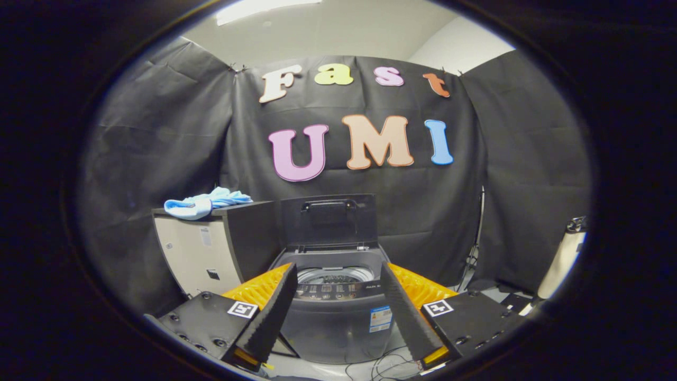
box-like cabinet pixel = (212,248)
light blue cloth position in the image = (203,203)
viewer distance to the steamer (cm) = not in the image
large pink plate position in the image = not visible
